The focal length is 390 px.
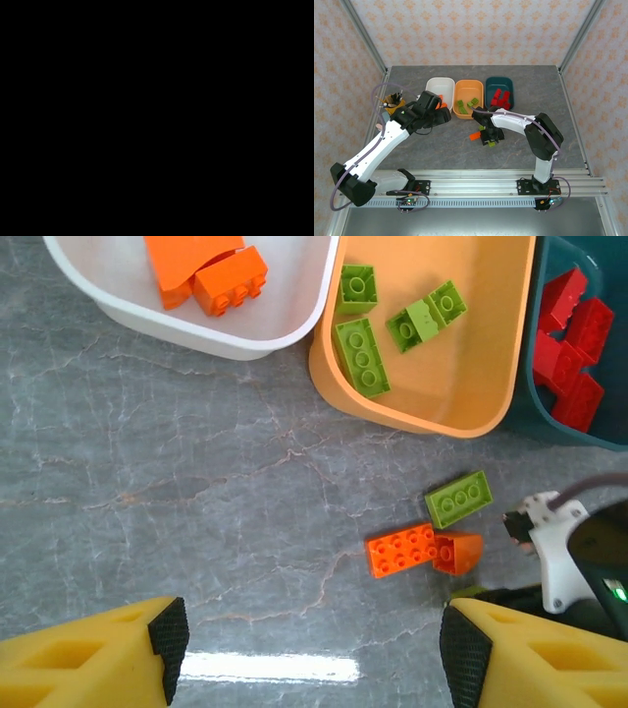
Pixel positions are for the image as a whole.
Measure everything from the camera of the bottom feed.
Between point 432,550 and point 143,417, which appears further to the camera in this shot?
point 432,550

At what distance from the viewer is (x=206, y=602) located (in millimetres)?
282

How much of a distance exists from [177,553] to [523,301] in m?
0.335

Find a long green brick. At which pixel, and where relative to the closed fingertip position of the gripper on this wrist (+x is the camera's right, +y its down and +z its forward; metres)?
(460, 497), offset (0.137, -0.012, 0.258)

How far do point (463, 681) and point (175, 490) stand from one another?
0.777ft

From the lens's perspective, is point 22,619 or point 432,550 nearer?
point 22,619

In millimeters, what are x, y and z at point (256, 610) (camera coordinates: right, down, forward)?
(-41, 105, 294)

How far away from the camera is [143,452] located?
0.891 ft

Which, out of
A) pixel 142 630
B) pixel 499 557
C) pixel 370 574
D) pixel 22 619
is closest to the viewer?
pixel 142 630

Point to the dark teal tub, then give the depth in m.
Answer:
(618, 413), 0.383 m

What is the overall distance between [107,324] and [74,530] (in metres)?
0.143

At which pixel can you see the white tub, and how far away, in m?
(197, 334), 0.223 m

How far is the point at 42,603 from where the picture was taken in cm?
24.8

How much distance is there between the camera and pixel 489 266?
351mm

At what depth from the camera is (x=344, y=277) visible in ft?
1.005

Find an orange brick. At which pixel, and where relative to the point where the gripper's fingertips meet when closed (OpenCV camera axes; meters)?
(402, 550), offset (0.077, 0.031, 0.233)

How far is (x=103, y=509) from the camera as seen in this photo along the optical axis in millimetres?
262

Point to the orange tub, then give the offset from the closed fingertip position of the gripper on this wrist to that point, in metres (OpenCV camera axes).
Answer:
(471, 383), offset (0.142, -0.113, 0.246)

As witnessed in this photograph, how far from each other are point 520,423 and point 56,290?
37.9 cm

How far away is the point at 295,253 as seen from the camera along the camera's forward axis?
0.310 m

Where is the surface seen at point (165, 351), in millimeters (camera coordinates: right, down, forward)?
(-105, -88, 279)

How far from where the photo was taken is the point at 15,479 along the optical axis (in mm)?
246
